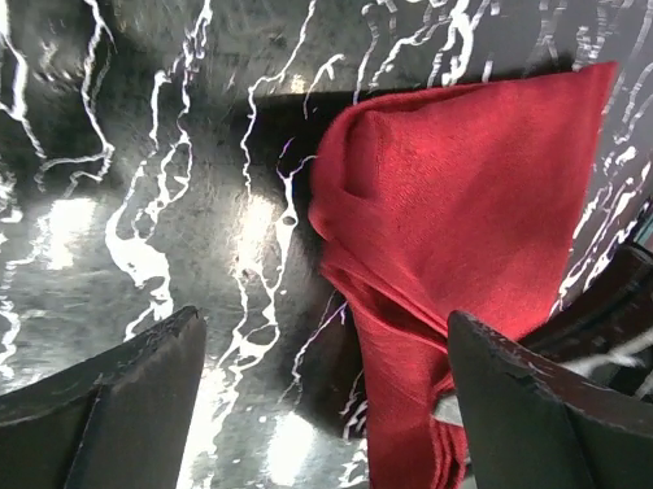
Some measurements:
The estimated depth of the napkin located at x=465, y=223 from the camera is 27.7 centimetres.
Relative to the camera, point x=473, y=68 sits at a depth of 23.6 centimetres.
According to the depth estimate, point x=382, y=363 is 23.8 centimetres from the camera.
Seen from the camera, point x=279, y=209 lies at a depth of 21.5 centimetres.
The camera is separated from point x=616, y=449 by 6.0 centimetres.
